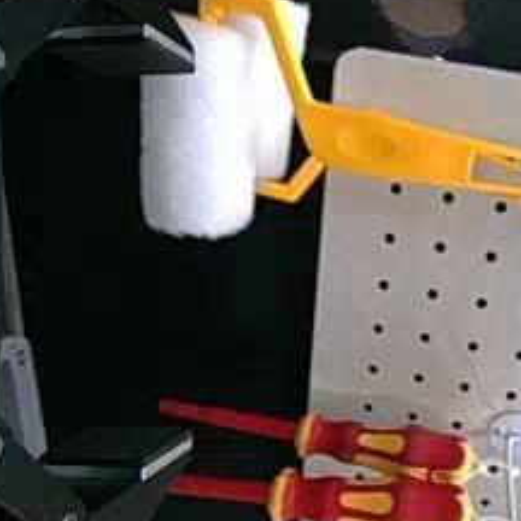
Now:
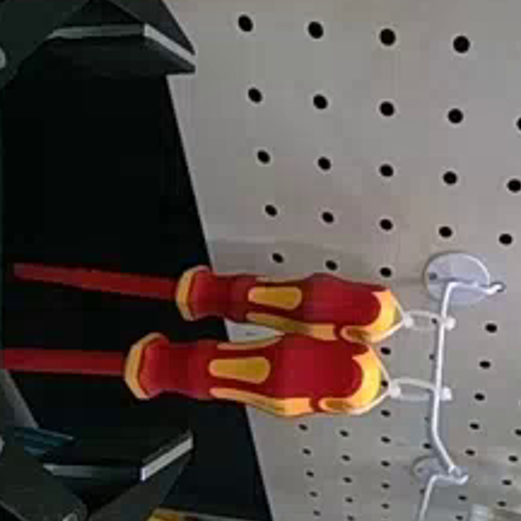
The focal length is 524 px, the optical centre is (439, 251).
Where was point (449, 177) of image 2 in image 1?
[520, 355]
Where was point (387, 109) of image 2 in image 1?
[481, 303]
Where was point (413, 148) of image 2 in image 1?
[496, 332]
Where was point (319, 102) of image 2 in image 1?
[431, 294]
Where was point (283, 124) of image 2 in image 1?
[400, 307]
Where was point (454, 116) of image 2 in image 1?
out of view
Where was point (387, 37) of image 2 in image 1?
[490, 257]
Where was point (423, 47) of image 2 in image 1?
[516, 266]
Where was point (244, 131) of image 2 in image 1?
[368, 310]
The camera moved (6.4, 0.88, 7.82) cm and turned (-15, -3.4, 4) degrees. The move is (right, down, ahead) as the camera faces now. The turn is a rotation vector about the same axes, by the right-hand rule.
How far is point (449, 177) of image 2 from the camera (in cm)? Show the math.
Match in image 1: (520, 355)
Lens distortion: small
Without the rotation = (520, 355) rotated by (15, 3.4, -4) degrees = (553, 210)
Parallax in x = 553 - 449 = 104 px
Pixels from centre = 553 - 439 = 114 px
Depth = (focal length * move right - pixels from centre * move ahead) / parallax = (524 * 6.4 - 114 * 7.82) / 104 = (3353.6 - 891.48) / 104 = 2462.12 / 104 = 23.7 cm
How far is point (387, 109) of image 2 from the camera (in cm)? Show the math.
Match in image 1: (481, 303)
Lens distortion: small
Without the rotation = (481, 303) rotated by (15, 3.4, -4) degrees = (512, 161)
Parallax in x = 512 - 387 = 125 px
Pixels from centre = 512 - 439 = 73 px
Depth = (focal length * move right - pixels from centre * move ahead) / parallax = (524 * 6.4 - 73 * 7.82) / 125 = (3353.6 - 570.86) / 125 = 2782.74 / 125 = 22.3 cm
